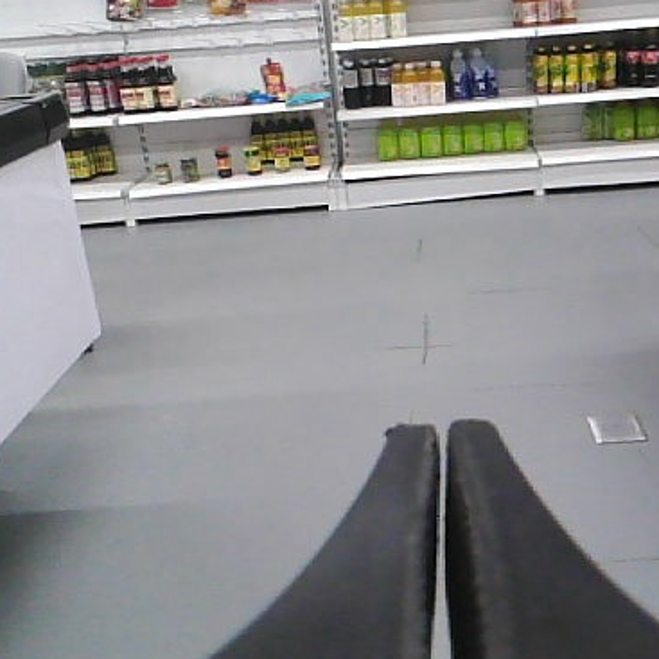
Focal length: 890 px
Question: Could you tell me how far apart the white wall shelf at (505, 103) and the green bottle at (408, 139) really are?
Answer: roughly 47.9 centimetres

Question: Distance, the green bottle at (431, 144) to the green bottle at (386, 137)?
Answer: roughly 21.0 centimetres

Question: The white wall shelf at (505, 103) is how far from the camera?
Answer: roughly 393.7 centimetres

